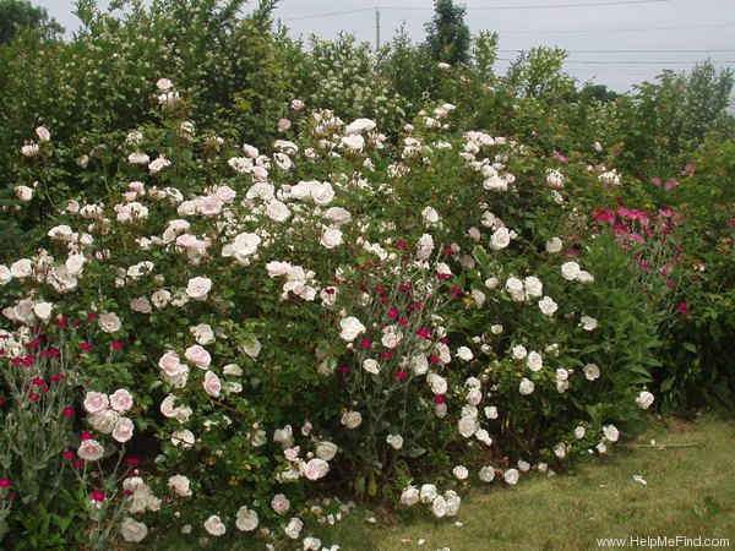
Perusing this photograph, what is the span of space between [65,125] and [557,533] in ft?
14.0

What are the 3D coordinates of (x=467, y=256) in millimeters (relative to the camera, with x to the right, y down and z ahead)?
(598, -114, 4676)

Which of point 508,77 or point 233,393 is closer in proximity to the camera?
point 233,393

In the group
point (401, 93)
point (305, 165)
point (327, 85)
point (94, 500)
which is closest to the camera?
point (94, 500)

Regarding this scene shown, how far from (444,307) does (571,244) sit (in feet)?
3.90

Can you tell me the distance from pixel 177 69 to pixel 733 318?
4.62m

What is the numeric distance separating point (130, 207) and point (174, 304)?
547 mm

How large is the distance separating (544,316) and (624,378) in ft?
2.04

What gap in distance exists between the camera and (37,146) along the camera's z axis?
14.7ft

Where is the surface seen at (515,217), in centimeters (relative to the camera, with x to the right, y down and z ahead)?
(96, -38, 505)

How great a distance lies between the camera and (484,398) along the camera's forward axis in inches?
173

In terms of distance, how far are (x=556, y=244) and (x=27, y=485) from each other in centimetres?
317

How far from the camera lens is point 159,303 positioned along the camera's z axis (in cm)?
349

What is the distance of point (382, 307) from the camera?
377 cm

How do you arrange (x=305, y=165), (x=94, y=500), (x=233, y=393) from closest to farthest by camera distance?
(x=94, y=500) → (x=233, y=393) → (x=305, y=165)

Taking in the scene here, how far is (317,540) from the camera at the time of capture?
3371 millimetres

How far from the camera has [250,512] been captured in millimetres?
3299

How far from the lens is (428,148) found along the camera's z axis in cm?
482

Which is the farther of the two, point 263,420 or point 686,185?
point 686,185

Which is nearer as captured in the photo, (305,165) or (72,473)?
(72,473)

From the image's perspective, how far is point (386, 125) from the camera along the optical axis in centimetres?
759

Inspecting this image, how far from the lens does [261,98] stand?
632 centimetres

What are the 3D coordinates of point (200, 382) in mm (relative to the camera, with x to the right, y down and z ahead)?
(-679, 435, 3168)
